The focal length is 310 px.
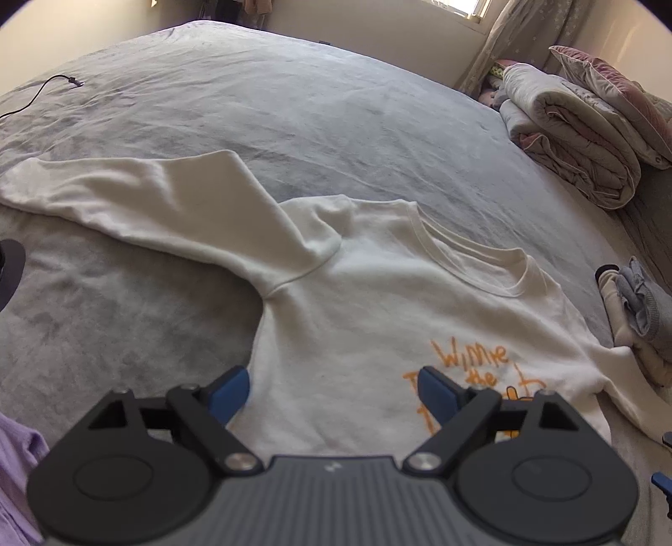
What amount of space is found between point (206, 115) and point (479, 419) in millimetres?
451

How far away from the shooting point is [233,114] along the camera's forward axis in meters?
0.373

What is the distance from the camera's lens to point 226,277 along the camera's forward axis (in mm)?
209

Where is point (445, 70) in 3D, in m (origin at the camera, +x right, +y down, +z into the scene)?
(0.820, -1.631, 1.728)

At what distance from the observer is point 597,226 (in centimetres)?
58.0

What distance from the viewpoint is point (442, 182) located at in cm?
39.8

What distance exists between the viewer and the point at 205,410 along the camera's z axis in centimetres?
8.0

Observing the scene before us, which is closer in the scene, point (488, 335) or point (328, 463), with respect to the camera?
point (328, 463)

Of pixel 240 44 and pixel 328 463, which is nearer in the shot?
pixel 328 463

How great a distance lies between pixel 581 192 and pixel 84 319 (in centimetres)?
116.1

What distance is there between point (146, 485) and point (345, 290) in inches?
7.45

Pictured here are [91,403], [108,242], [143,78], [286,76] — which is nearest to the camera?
[91,403]

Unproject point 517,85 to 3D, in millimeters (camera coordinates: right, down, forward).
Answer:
(653, -744, 777)

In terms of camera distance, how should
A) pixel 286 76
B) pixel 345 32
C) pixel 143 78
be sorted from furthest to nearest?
pixel 345 32 > pixel 286 76 > pixel 143 78

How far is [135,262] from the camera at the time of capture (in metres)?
0.195

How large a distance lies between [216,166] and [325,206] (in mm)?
101

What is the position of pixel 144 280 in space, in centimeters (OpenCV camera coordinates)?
(-13.0, -1.1, 18.9)

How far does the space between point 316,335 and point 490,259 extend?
0.228 metres

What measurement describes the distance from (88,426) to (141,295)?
0.137m

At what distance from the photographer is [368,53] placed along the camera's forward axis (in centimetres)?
176.8

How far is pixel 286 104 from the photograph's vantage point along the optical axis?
17.15 inches

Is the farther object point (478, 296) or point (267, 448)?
point (478, 296)

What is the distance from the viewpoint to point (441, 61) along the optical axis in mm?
1682
